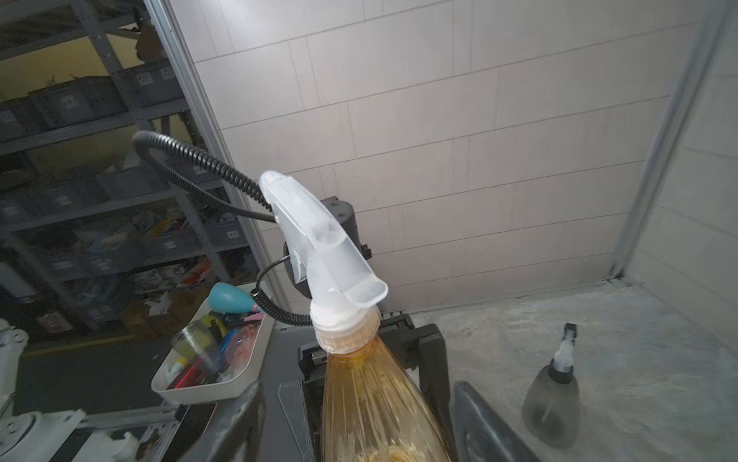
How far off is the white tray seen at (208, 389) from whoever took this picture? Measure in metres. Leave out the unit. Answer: 0.620
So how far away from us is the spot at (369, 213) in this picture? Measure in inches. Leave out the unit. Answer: 27.9
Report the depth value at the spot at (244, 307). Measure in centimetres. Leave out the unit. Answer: 83.2
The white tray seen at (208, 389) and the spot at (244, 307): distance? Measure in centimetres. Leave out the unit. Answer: 25.1
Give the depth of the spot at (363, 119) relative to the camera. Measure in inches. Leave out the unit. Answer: 23.5
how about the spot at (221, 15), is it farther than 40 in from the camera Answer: No.
